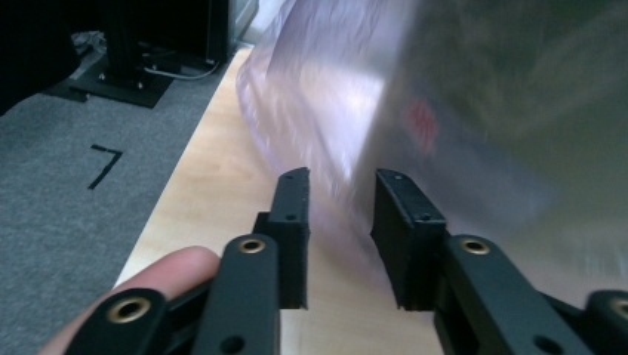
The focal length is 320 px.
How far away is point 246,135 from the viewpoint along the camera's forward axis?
10.91 inches

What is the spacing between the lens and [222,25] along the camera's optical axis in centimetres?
123.0

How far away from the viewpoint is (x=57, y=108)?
109.4cm

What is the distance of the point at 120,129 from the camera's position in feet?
3.602

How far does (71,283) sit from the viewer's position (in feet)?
2.495

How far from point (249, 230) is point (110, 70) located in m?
1.343

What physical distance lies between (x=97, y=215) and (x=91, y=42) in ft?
2.779

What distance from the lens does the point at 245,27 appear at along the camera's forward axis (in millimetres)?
1609

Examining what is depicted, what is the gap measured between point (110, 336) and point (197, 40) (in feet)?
4.613

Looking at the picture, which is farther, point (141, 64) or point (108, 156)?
point (141, 64)

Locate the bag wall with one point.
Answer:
[333, 111]

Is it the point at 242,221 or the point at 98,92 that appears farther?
the point at 98,92

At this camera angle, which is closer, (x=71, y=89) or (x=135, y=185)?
(x=135, y=185)

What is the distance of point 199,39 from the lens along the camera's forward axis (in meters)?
1.258

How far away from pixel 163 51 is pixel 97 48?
278 mm

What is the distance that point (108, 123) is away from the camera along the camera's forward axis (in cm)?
110.2

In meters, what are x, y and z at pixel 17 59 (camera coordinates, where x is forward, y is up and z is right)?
(0.740, 0.273, -0.688)

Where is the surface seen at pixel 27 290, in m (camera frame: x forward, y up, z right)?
(0.732, -0.260, -0.657)
